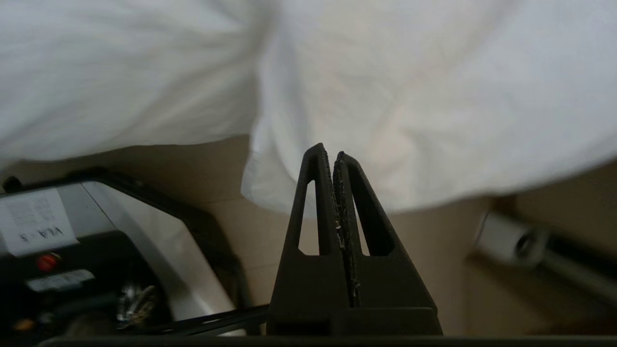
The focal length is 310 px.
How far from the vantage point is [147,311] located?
1.851 ft

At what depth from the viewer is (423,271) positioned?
3.135 feet

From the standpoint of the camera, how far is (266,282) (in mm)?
876

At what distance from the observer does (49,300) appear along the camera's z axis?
0.552 metres

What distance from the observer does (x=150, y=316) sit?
22.35 inches
